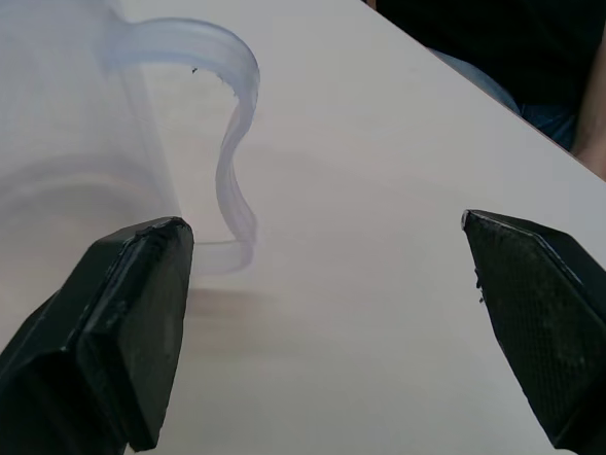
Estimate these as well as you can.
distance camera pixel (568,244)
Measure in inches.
2.8 in.
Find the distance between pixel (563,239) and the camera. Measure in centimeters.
7.2 cm.
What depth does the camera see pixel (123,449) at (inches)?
2.6 in.
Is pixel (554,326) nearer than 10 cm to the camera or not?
Yep.
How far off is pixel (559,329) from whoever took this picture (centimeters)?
6.6 cm.
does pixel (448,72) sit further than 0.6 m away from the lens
Nope.
